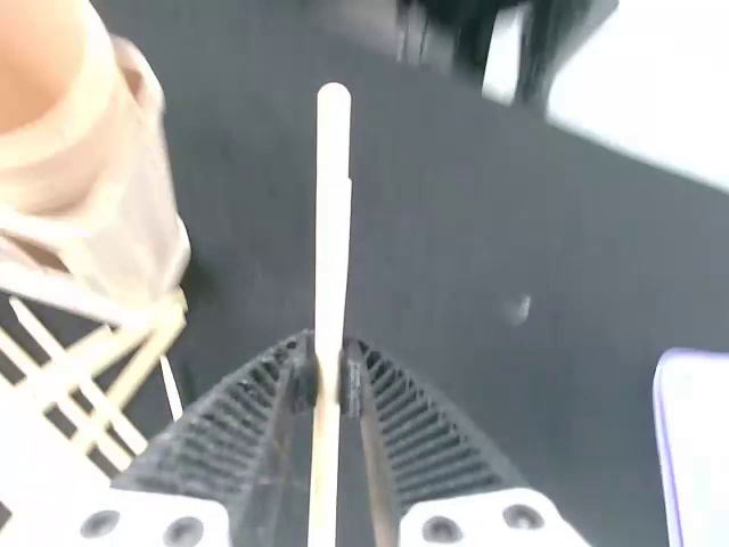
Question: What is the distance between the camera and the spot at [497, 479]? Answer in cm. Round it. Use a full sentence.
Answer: The spot at [497, 479] sits 9 centimetres from the camera.

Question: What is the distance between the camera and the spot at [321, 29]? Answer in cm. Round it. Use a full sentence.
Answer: The spot at [321, 29] sits 41 centimetres from the camera.

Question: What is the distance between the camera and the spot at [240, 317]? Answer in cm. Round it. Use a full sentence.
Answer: The spot at [240, 317] sits 34 centimetres from the camera.

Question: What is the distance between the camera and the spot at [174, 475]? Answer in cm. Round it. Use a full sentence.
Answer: The spot at [174, 475] sits 8 centimetres from the camera.

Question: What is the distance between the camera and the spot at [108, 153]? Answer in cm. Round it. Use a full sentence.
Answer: The spot at [108, 153] sits 19 centimetres from the camera.

